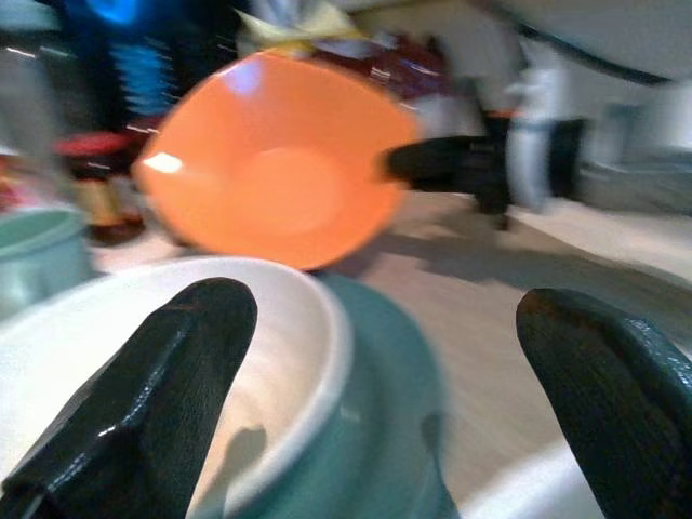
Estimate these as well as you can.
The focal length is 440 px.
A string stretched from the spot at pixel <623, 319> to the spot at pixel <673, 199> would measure 0.20 metres.
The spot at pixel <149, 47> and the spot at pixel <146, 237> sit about 0.26 metres from each other.
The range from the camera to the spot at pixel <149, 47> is 0.55 metres.
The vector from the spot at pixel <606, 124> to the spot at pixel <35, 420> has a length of 0.31 metres.
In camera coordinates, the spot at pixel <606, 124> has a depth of 0.24 metres.
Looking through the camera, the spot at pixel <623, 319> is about 0.07 metres away.
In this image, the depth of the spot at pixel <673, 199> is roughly 0.22 metres.
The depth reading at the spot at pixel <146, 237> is 0.47 metres.
